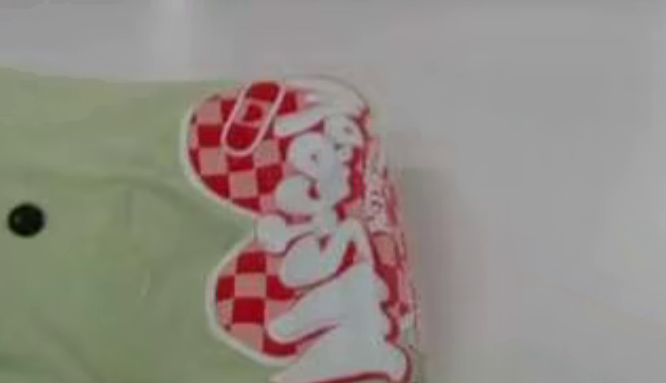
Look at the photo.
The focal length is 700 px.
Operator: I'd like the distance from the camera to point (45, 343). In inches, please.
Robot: Close to 8.3 inches.
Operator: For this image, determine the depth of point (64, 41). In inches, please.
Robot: Looks like 18.5 inches.
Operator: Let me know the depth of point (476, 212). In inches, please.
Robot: Its depth is about 13.1 inches.
